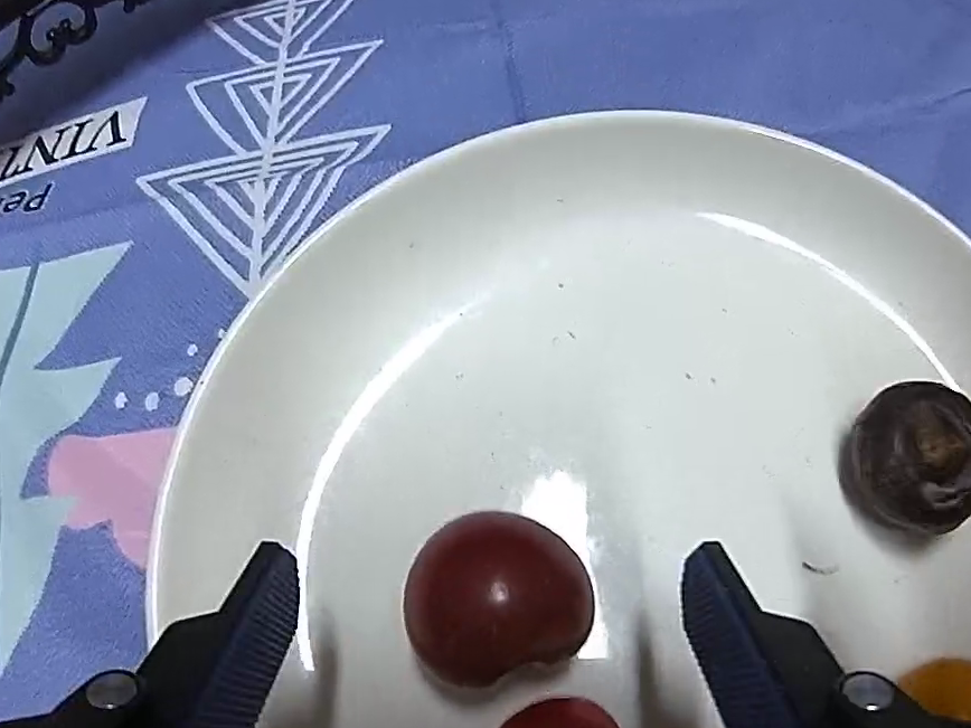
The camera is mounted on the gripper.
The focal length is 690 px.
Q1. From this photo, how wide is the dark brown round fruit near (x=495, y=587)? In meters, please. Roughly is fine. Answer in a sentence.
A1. In reality, the dark brown round fruit near (x=495, y=587) is 0.04 meters wide.

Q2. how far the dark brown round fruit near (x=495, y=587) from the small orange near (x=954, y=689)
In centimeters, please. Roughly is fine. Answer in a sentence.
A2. The dark brown round fruit near (x=495, y=587) and the small orange near (x=954, y=689) sit about 11 centimeters from each other.

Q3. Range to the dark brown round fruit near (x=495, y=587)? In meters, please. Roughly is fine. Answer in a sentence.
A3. The dark brown round fruit near (x=495, y=587) appears at a camera distance of 0.13 meters.

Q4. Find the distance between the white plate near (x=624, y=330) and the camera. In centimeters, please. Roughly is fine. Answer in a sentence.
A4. The white plate near (x=624, y=330) has a depth from the camera of 19 centimeters.

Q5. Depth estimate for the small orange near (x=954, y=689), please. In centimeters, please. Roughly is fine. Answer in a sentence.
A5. The small orange near (x=954, y=689) appears at a camera distance of 12 centimeters.

